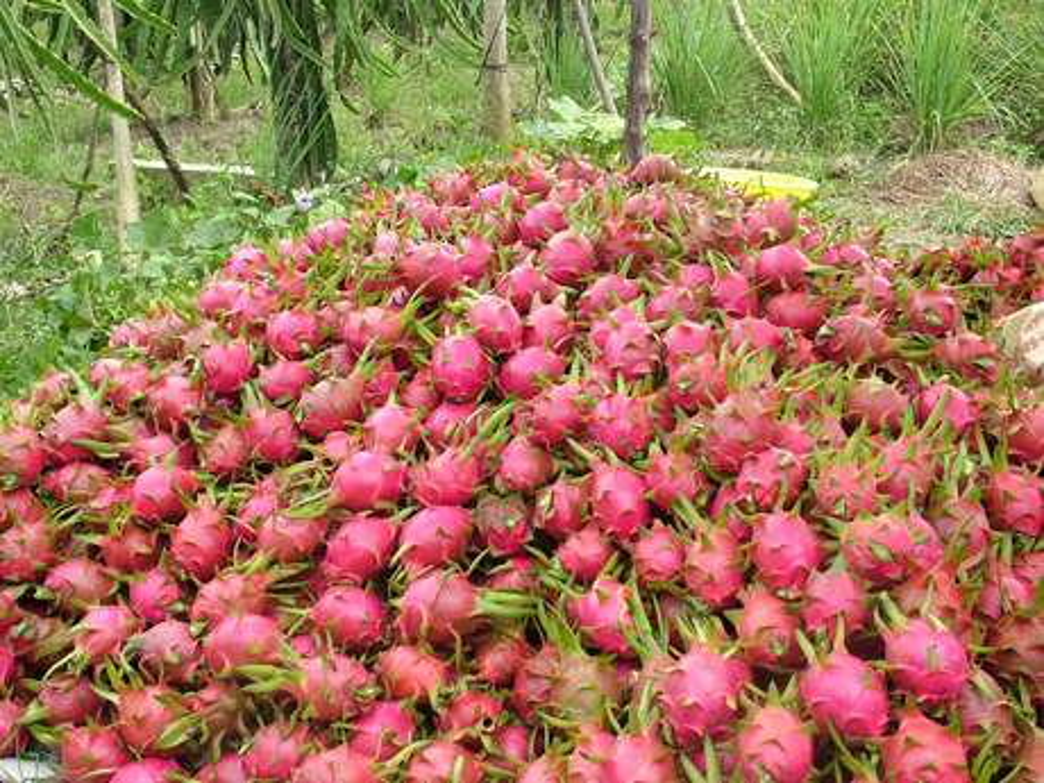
Q1. Distance from camera: which is greater, the spot at (933, 350) or the pink dragon fruit at (924, 659)? Answer in a sentence.
A1. The spot at (933, 350) is the farther one.

Q2. How far back from the lens is the dragon fruit at (843, 693)? Tell me briefly.
A2. 4.5 ft or so.

Q3. Camera-to-spot at (302, 559) range? Tell me briefly.
A3. About 5.0 ft from the camera.

Q4. For this image, determine the depth of the spot at (473, 509). Tell me briefly.
A4. Approximately 5.0 ft.

Q5. what is distance of the spot at (579, 670) to the camera
Tell me briefly.
A5. About 4.7 ft from the camera.

